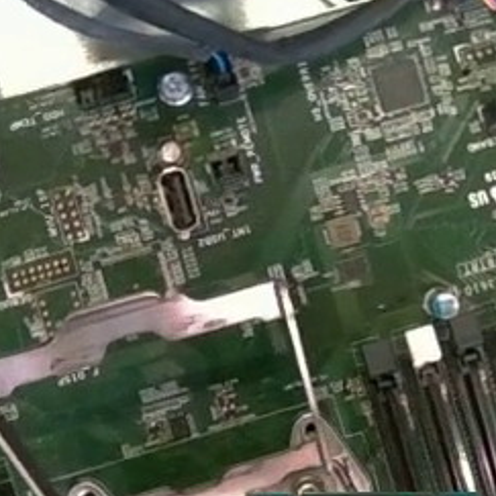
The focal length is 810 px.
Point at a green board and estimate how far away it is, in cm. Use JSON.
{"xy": [368, 174], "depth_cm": 19.6}
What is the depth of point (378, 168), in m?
0.196
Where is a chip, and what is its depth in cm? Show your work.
Location: (399, 86)
Endpoints: (393, 60), (405, 110)
Span in pixels = √((405 - 393)² + (110 - 60)²) = 51 px
Real span ≈ 1.2 cm
Distance = focal length × real span / span in pixels = 810 × 1.2 / 51 = 19.1 cm
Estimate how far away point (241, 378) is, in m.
0.195
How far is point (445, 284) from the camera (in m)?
0.198
